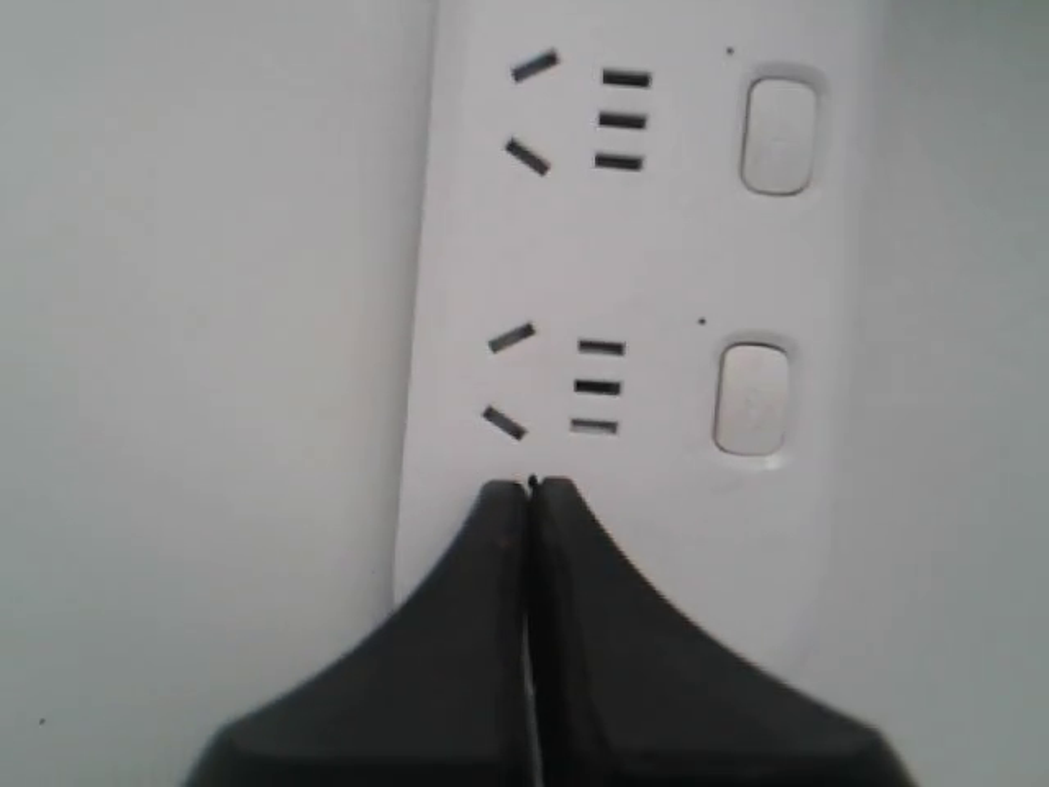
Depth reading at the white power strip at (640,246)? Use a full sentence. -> The range from the camera to the white power strip at (640,246) is 0.131 m.
